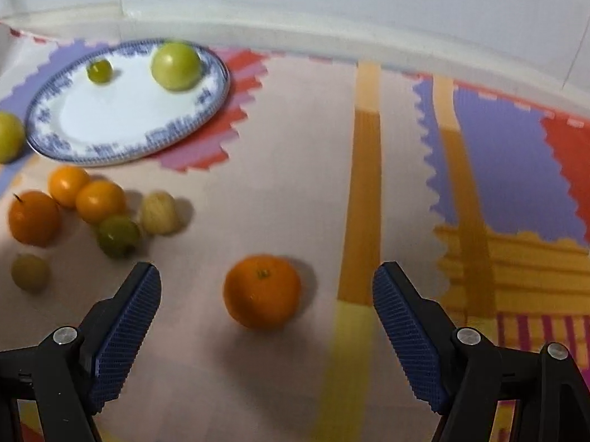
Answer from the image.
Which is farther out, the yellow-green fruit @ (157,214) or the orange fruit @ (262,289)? yellow-green fruit
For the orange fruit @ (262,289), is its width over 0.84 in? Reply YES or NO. YES.
